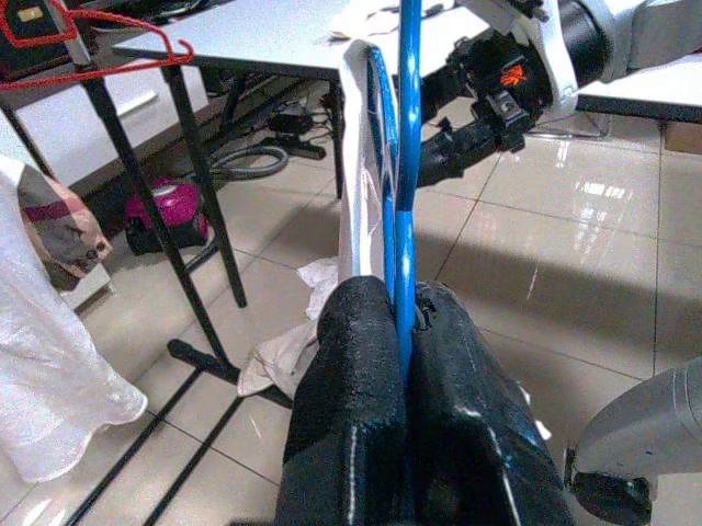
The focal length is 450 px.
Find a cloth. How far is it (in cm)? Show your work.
Position in the image: (64, 232)
Endpoints: (33, 168), (86, 274)
Size in the image = sqrt((86 - 33)**2 + (274 - 168)**2) = 119 px
Actual size ~ 12.4 cm
Distance = focal length * actual size / size in the image = 450 * 12.4 / 119 = 46.9 cm
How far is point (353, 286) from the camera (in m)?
0.082
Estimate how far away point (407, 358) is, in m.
0.072
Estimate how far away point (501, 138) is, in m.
0.246
